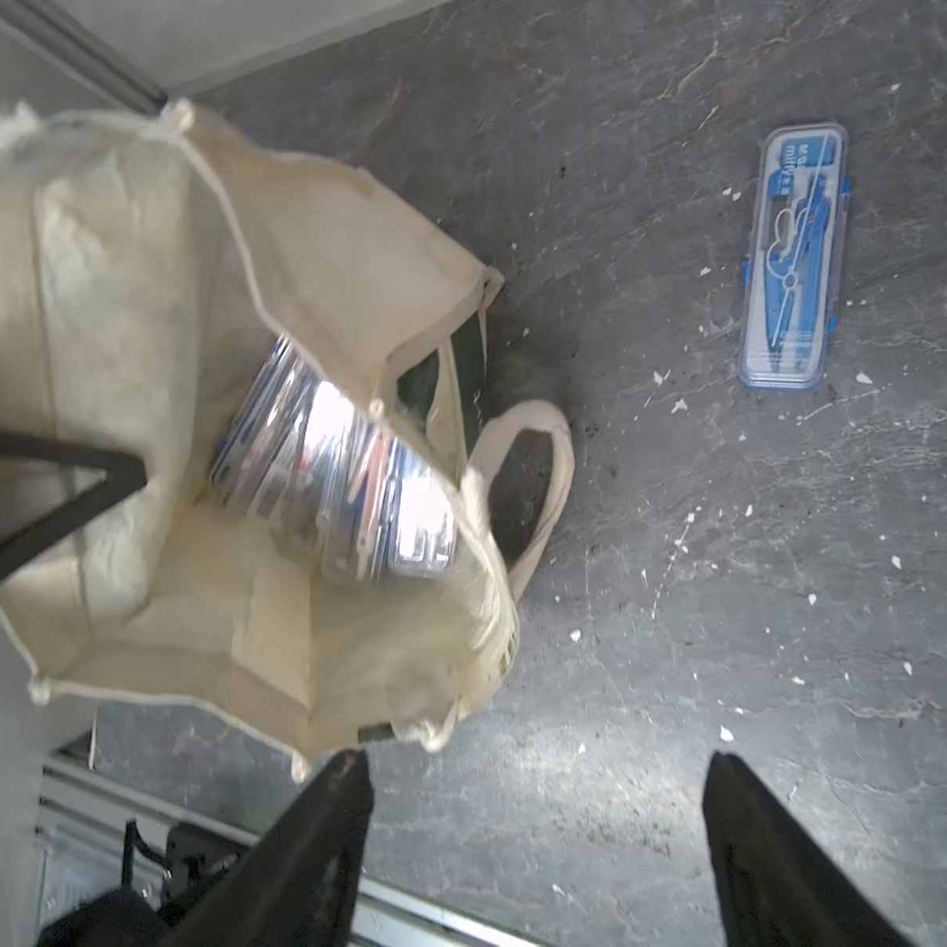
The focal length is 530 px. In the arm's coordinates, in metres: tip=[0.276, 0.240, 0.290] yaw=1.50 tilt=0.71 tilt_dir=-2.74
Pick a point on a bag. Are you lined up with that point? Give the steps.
Bag: pixel (138, 245)
Going straight down, the gripper lands at: (702, 621)
Error right in the picture ≈ -0.218 m
Error up in the picture ≈ 0.165 m
Picture right, in the arm's axes = (cos(yaw), sin(yaw)) = (cos(1.50), sin(1.50)) = (0.071, 0.997)
Picture up, in the arm's axes = (-sin(yaw), cos(yaw)) = (-0.997, 0.071)
Move = error right × picture right + error up × picture up = -0.218 × (0.071, 0.997) + 0.165 × (-0.997, 0.071) = (-0.180, -0.206) m
New position = tip + move = (0.276, 0.240) + (-0.180, -0.206) = (0.096, 0.034) m
Length of the move = √((-0.180)² + (-0.206)²) = 0.274 m
Lined up (within 0.02 m)? 0.274 ≥ 0.02, so no
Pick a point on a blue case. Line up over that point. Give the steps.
Blue case: pixel (801, 189)
Going straight down, the gripper lands at: (702, 621)
Error right in the picture ≈ 0.072 m
Error up in the picture ≈ 0.258 m
Picture right, in the arm's axes = (cos(yaw), sin(yaw)) = (cos(1.50), sin(1.50)) = (0.071, 0.997)
Picture up, in the arm's axes = (-sin(yaw), cos(yaw)) = (-0.997, 0.071)
Move = error right × picture right + error up × picture up = 0.072 × (0.071, 0.997) + 0.258 × (-0.997, 0.071) = (-0.252, 0.090) m
New position = tip + move = (0.276, 0.240) + (-0.252, 0.090) = (0.024, 0.330) m
Length of the move = √((-0.252)² + 0.090²) = 0.268 m
Lined up before the move (within 0.02 m)? 0.268 ≥ 0.02, so no
